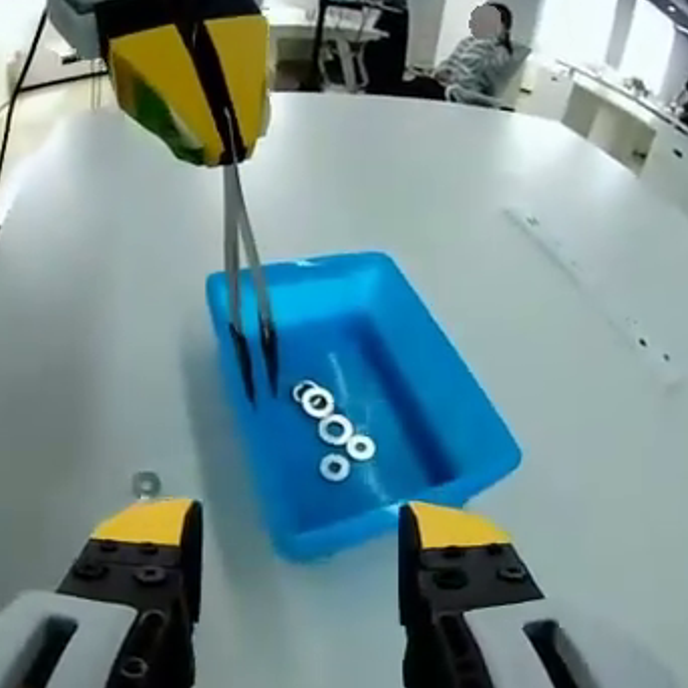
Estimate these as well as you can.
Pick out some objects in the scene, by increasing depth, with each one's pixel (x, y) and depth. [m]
- metal washer: [145, 483], 0.205 m
- metal washer: [334, 467], 0.223 m
- metal washer: [359, 447], 0.233 m
- metal washer: [318, 403], 0.252 m
- blue plastic tray: [355, 324], 0.300 m
- white cabinet: [550, 89], 2.455 m

